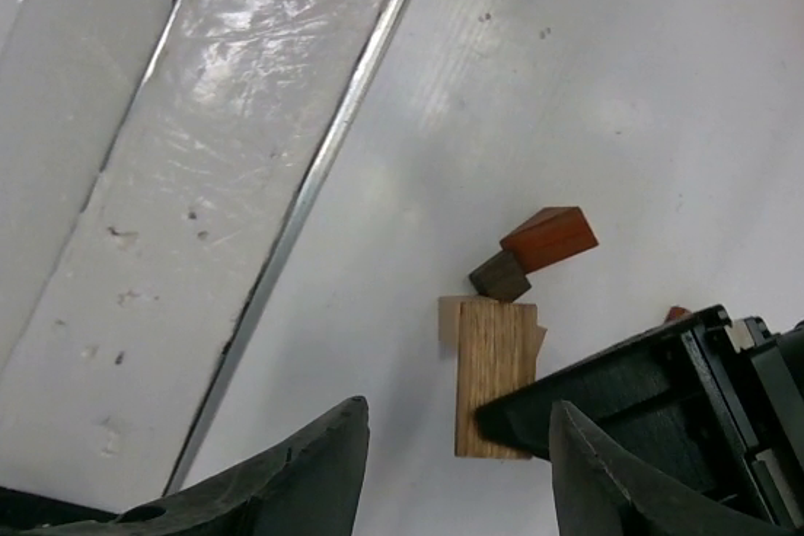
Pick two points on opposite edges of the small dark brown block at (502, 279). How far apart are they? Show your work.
True span ≈ 3.2 cm
Opposite edges: (482, 294), (520, 266)
Span in pixels = sqrt((520 - 482)^2 + (294 - 266)^2) = 47 px
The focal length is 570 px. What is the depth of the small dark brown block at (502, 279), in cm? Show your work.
Depth = focal length * true span / span in pixels = 570 * 3.2 / 47 = 38.8 cm
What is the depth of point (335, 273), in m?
0.346
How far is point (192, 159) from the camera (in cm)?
30.2
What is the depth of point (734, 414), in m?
0.190
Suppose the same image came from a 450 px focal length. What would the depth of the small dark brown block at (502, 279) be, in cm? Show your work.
Depth = focal length * true span / span in pixels = 450 * 3.2 / 47 = 30.6 cm
